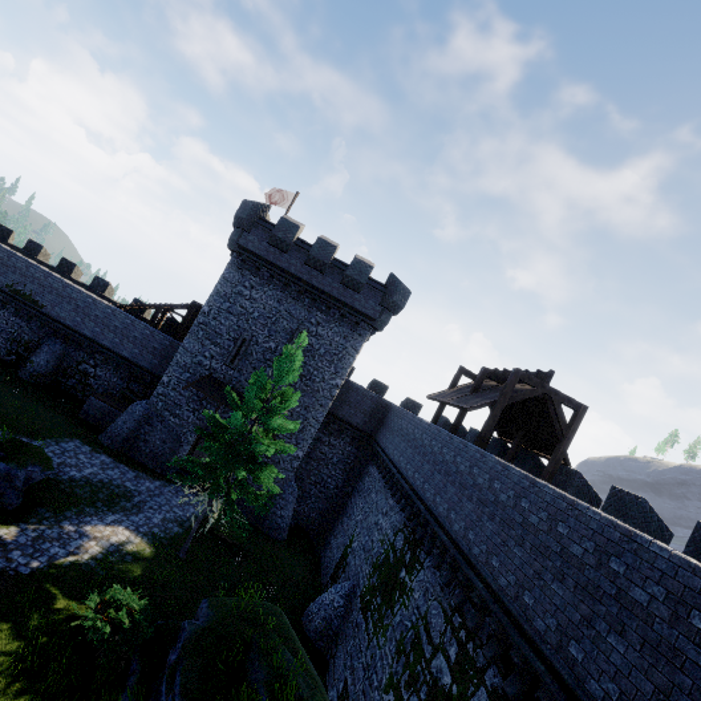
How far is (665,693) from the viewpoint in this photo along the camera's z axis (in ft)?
18.6

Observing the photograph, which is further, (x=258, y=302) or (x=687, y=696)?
(x=258, y=302)

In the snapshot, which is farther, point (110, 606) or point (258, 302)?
point (258, 302)

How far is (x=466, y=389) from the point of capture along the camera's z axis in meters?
20.6

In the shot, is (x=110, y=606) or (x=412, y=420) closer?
(x=110, y=606)

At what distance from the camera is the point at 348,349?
26403mm

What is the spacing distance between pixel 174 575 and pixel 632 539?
613 inches

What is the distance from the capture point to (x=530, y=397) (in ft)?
58.5

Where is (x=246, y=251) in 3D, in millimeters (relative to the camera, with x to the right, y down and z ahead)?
(-6443, -6096, 25629)

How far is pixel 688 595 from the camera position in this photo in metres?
6.01

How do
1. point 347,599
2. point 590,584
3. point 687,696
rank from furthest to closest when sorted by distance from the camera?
1. point 347,599
2. point 590,584
3. point 687,696

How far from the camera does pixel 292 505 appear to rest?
85.4ft

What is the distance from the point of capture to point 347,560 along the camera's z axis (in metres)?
22.0

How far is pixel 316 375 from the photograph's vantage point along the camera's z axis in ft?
85.9

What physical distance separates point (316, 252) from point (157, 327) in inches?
553

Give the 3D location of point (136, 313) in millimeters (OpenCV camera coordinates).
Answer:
(-16750, -2859, 32138)

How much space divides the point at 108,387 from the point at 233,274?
40.0 ft

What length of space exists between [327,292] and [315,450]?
10833mm

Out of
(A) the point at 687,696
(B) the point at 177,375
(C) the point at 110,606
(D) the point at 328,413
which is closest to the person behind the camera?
(A) the point at 687,696

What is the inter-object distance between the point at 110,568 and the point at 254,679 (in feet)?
25.6

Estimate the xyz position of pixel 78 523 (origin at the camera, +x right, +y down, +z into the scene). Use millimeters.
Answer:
(-10674, 6791, 16283)

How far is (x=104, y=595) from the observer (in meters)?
12.5

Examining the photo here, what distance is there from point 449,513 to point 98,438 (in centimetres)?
2103
